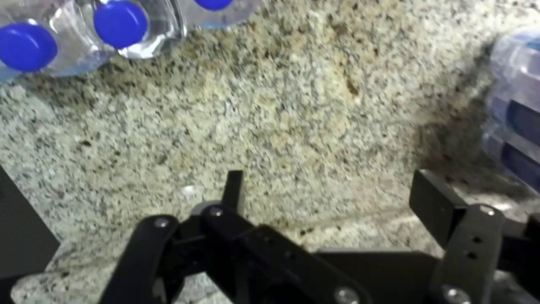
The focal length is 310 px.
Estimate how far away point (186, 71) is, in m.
0.396
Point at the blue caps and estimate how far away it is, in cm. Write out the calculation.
Location: (27, 46)
Edges: (28, 20), (28, 71)
Size in the image = 71 - 20 = 51 px
Physical size ≈ 3.2 cm
Distance = focal length × physical size / size in the image = 310 × 3.2 / 51 = 19.5 cm
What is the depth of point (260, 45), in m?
0.388
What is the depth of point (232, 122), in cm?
44.0
